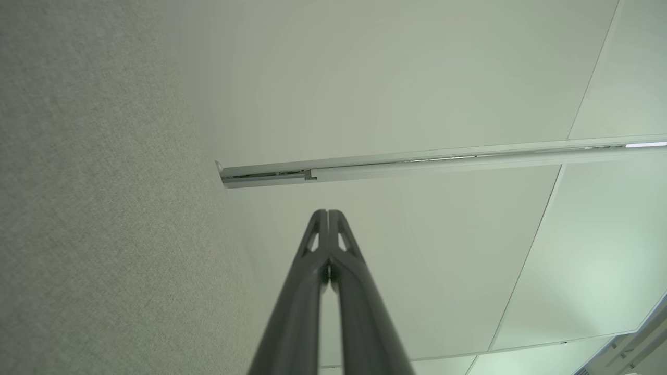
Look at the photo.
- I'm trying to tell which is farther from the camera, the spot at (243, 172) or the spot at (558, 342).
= spot at (558, 342)
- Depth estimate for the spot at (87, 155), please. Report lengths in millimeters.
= 164
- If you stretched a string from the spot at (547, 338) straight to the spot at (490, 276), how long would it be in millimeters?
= 703
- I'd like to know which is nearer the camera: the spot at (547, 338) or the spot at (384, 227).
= spot at (384, 227)
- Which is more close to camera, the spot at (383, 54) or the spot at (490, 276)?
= spot at (383, 54)
